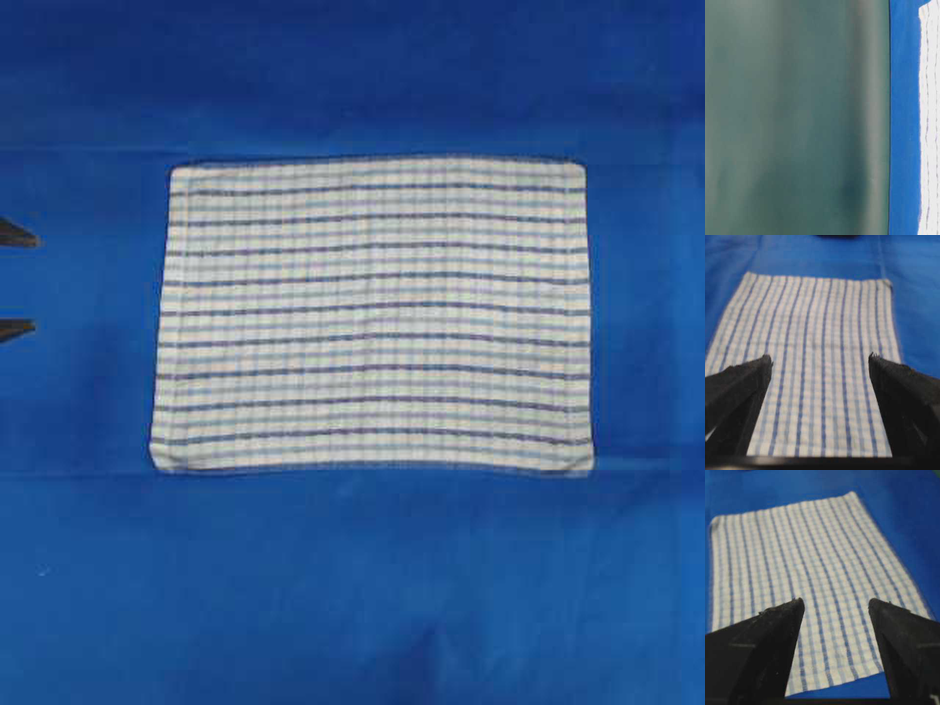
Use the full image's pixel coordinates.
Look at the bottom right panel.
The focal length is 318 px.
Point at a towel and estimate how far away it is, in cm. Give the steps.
Position in the image: (803, 567)
Edge pixels: (712, 612), (910, 577)
Apparent span = sqrt((910 - 712)**2 + (612 - 577)**2) = 201 px
Actual span ~ 27.1 cm
Depth = focal length * actual span / apparent span = 318 * 27.1 / 201 = 42.9 cm
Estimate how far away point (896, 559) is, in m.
0.47
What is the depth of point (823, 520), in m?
0.55
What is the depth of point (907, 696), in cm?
11.3
